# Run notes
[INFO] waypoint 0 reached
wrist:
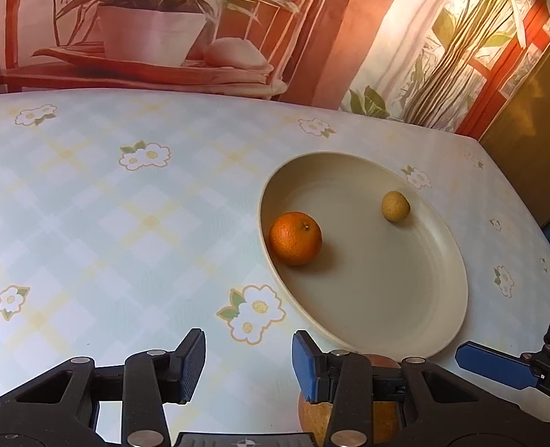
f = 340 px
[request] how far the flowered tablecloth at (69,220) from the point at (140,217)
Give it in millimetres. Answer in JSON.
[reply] {"answer_mm": 54}
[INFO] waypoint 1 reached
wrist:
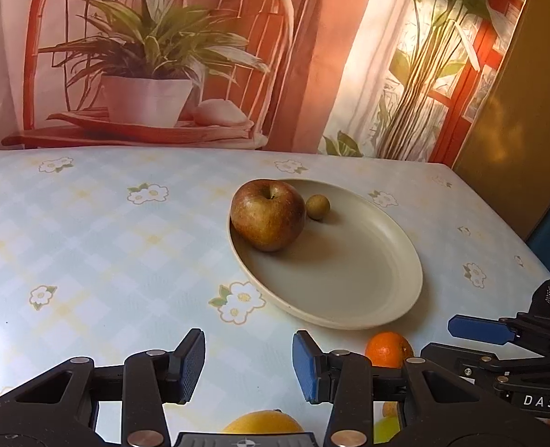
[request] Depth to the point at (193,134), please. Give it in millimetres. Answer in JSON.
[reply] {"answer_mm": 551}
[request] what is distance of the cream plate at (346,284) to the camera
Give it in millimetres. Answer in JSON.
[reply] {"answer_mm": 314}
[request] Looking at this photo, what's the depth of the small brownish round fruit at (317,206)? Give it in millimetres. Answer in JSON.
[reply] {"answer_mm": 368}
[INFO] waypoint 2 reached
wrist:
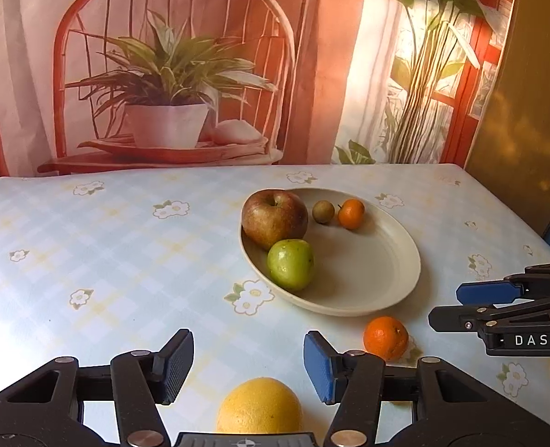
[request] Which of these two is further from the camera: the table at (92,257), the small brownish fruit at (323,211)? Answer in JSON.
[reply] {"answer": "small brownish fruit"}
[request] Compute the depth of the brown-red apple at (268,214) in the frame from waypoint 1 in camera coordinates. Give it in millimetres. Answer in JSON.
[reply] {"answer_mm": 283}
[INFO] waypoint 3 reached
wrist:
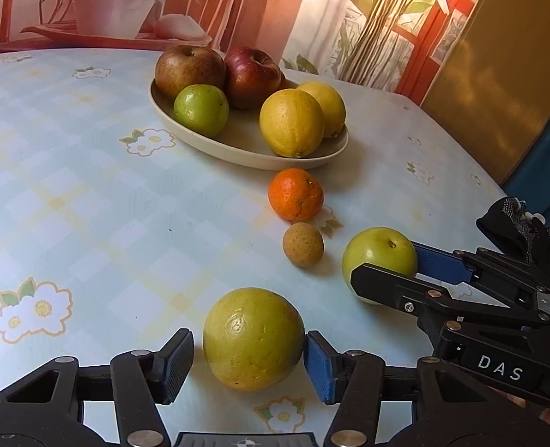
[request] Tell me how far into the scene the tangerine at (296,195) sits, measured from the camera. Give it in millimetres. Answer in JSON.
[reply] {"answer_mm": 234}
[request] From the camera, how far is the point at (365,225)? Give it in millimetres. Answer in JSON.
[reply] {"answer_mm": 279}
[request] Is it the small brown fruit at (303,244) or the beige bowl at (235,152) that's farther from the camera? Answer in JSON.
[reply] {"answer": "beige bowl"}
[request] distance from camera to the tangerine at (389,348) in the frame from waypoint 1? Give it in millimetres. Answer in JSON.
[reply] {"answer_mm": 235}
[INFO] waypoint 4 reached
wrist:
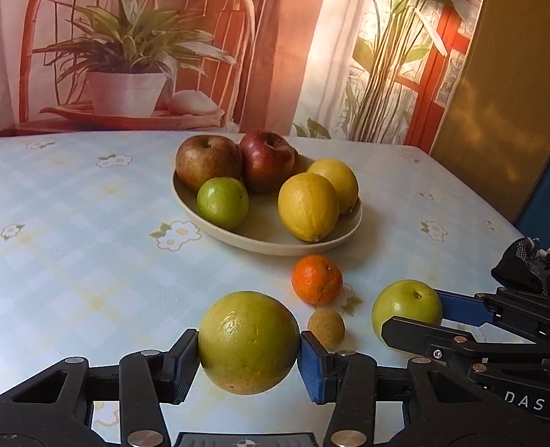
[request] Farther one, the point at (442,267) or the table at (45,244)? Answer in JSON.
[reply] {"answer": "point at (442,267)"}
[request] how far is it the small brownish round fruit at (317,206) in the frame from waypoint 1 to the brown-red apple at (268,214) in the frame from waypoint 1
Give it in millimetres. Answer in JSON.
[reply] {"answer_mm": 100}
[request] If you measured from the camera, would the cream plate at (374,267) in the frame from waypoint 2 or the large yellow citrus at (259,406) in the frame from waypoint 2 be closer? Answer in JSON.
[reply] {"answer": "large yellow citrus"}
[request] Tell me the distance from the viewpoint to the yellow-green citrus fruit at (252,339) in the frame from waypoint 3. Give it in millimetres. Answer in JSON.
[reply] {"answer_mm": 124}
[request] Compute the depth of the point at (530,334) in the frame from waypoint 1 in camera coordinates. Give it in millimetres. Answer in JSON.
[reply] {"answer_mm": 205}
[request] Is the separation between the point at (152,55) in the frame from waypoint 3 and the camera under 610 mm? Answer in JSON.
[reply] {"answer": true}
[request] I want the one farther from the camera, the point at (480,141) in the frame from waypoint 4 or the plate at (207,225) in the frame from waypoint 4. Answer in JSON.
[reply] {"answer": "point at (480,141) in the frame from waypoint 4"}
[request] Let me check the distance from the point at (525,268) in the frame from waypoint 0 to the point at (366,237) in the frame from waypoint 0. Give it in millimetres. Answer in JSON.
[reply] {"answer_mm": 275}
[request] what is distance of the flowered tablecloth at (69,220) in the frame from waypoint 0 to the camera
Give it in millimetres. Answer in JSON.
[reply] {"answer_mm": 220}
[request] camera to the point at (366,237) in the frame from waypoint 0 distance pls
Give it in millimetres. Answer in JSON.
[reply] {"answer_mm": 295}
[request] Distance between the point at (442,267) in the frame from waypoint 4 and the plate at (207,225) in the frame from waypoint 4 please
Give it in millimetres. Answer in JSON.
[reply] {"answer_mm": 251}
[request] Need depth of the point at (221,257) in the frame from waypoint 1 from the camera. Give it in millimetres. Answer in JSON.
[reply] {"answer_mm": 308}
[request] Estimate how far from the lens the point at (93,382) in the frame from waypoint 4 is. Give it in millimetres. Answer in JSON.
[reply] {"answer_mm": 79}
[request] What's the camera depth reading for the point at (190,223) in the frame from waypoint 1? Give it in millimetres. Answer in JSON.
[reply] {"answer_mm": 333}
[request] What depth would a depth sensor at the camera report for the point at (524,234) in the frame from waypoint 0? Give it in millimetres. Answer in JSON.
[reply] {"answer_mm": 425}
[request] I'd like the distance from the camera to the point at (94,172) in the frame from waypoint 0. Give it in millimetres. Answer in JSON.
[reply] {"answer_mm": 254}
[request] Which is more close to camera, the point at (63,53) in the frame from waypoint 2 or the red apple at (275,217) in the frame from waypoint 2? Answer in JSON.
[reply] {"answer": "red apple at (275,217) in the frame from waypoint 2"}
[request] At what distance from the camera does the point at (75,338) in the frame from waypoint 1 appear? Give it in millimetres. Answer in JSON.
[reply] {"answer_mm": 208}
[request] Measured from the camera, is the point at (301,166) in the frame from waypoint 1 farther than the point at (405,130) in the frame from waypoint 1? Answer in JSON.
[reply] {"answer": false}
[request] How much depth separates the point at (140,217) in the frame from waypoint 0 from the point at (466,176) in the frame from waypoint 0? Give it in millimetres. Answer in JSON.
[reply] {"answer_mm": 213}
